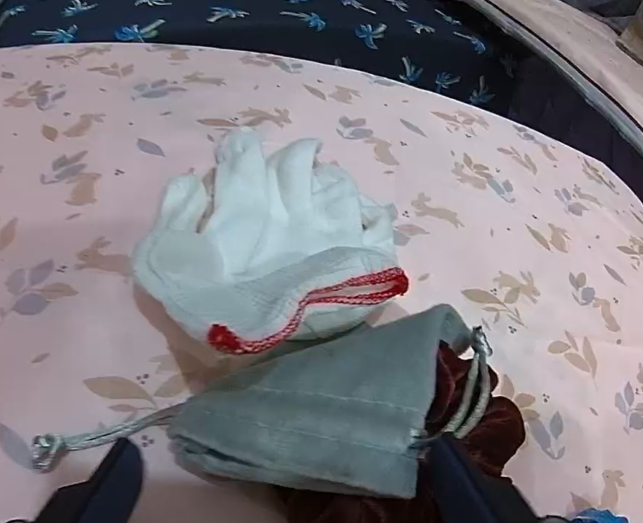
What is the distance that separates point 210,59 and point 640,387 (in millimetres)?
340

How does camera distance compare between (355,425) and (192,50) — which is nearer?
(355,425)

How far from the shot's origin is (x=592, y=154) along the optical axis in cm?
58.7

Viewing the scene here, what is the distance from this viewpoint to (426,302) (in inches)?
7.69

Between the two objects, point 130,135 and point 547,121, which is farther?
point 547,121

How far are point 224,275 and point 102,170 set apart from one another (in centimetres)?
9.3

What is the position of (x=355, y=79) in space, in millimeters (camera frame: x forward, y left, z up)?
(307, -26, 131)

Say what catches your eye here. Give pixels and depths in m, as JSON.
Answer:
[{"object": "white glove", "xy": [272, 250], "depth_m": 0.188}, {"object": "dark blue cloth", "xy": [280, 10], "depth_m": 0.462}, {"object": "grey drawstring pouch", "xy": [317, 419], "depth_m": 0.113}]

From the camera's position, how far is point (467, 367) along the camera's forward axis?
5.36 inches

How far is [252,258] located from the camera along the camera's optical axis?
181mm

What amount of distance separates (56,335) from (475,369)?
14.6 cm

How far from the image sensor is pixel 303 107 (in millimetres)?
265

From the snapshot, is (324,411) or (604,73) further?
(604,73)

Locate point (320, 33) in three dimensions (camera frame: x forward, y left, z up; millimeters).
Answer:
(457, -4, 255)

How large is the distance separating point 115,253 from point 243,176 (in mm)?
64

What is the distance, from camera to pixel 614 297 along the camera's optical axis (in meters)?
0.239

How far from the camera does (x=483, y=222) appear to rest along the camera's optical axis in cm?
24.2

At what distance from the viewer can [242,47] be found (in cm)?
42.0
